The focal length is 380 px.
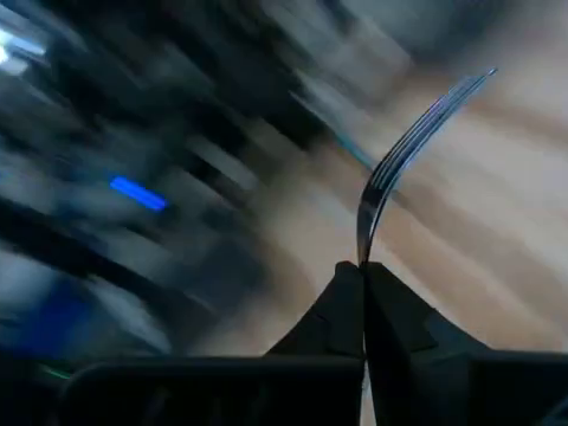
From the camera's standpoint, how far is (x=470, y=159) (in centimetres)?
42.0

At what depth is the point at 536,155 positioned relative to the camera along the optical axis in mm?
360

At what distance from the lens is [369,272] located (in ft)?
0.315

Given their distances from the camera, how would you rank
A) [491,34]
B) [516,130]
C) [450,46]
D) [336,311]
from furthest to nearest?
[450,46] → [491,34] → [516,130] → [336,311]

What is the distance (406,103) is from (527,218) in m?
0.313

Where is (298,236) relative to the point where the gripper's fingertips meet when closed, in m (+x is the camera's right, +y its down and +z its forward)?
(0.002, 0.015, 0.462)

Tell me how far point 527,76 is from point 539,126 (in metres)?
0.095

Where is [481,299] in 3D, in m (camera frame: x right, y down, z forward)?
(0.169, 0.075, 0.314)

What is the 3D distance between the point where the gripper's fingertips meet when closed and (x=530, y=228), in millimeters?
289

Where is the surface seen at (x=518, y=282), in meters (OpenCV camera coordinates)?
(0.194, 0.057, 0.300)

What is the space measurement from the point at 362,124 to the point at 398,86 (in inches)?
3.47

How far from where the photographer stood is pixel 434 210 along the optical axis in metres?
0.412

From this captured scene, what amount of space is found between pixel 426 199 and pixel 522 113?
5.63 inches

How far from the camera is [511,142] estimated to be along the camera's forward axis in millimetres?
392

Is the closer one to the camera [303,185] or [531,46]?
[531,46]

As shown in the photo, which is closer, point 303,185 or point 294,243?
point 294,243

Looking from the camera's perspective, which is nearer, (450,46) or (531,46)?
(531,46)

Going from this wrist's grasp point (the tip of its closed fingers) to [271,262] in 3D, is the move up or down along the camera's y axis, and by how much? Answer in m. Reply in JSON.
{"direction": "down", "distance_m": 0.054}

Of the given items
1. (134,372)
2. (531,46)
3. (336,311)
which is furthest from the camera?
(531,46)

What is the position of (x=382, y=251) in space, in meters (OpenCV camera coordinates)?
(0.113, 0.044, 0.430)

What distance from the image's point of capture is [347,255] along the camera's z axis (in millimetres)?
468

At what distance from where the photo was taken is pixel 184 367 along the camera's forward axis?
0.122 feet

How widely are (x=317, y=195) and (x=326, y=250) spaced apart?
0.402 feet

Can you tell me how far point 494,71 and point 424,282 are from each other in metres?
0.314

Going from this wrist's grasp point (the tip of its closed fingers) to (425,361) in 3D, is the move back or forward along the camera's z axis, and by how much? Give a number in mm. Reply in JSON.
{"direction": "back", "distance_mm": 52}

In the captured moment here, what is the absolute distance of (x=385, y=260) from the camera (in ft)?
1.374

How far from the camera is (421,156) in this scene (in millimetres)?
484
